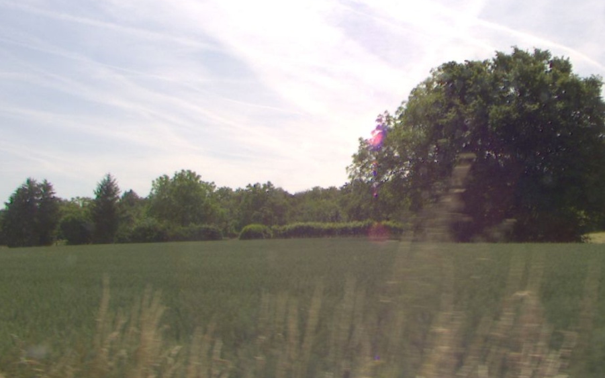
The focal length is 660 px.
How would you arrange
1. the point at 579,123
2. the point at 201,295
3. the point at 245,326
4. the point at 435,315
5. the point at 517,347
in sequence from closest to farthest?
the point at 517,347 < the point at 245,326 < the point at 435,315 < the point at 201,295 < the point at 579,123

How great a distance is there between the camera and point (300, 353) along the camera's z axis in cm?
471

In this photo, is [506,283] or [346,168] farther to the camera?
[346,168]

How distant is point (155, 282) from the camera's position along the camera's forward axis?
38.6 ft

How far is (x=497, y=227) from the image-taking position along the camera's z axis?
41121 millimetres

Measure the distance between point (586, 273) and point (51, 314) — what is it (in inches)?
283

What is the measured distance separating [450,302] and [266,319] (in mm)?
2299

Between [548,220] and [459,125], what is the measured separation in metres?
8.43

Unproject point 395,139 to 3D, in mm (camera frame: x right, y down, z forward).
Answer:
(6721, -3394, 47555)

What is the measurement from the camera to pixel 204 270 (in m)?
13.4

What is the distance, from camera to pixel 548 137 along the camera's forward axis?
127 ft

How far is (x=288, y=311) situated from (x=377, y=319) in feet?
2.94

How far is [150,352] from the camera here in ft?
14.8

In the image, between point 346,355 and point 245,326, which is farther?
point 245,326

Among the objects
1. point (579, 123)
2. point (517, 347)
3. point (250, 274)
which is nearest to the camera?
point (517, 347)

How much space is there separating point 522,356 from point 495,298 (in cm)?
285

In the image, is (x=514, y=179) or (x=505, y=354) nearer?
(x=505, y=354)

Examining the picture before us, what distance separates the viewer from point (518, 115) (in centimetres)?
3824

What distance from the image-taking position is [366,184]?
2064 inches

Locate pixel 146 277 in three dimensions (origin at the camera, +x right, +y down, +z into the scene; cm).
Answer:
(-291, 162, 1274)

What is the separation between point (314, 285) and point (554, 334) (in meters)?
5.67

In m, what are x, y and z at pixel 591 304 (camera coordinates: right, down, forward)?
(2.91, 1.11, 6.34)

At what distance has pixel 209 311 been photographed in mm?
6783
